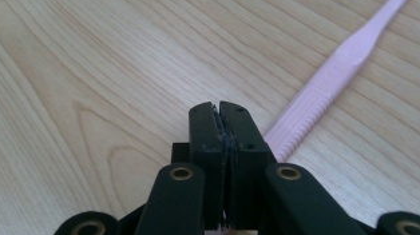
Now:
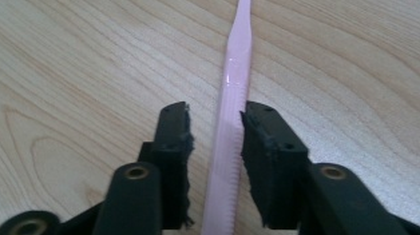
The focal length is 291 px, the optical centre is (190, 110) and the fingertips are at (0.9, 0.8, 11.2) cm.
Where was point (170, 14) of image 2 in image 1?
[284, 19]
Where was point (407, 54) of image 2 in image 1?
out of view
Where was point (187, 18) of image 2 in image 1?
[306, 26]
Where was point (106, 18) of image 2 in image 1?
[204, 16]
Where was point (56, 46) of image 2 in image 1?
[143, 41]
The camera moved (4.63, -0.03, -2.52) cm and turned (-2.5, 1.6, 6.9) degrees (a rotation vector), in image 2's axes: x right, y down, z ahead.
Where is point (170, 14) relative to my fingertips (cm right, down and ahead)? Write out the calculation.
In image 1: (284, 19)
Lens distortion: small
Corrected for the turn = (284, 19) rotated by (2.5, -1.6, -6.9) degrees = (264, -5)
Shift in x = 264 - 170 = 94 px
Pixels from centre = 264 - 190 = 74 px
Depth = (focal length * move right - pixels from centre * move ahead) / shift = (291 * 4.63 - 74 * (-2.52)) / 94 = (1347.33 - (-186.48)) / 94 = 1533.81 / 94 = 16.3 cm
Right of the camera = (x - centre x) * depth / focal length = (170 - 190) * 16.3 / 291 = -1.1 cm
Down from the camera = (y - centre y) * depth / focal length = (14 - 110) * 16.3 / 291 = -5.4 cm
Offset = (right, down, depth) - fingertips = (-1.1, -5.4, 16.3) - (0.9, 0.8, 11.2) = (-2.0, -6.2, 5.1) cm
Between the fingers? no
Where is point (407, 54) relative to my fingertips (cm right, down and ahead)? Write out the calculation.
In image 1: out of view, so can't triangulate
Estimated depth ~ 13.1 cm
Right of the camera ~ 9.9 cm
Down from the camera ~ -2.6 cm
Offset = (right, down, depth) - fingertips = (9.9, -2.6, 13.1) - (0.9, 0.8, 11.2) = (9.0, -3.4, 1.9) cm
Between the fingers? no
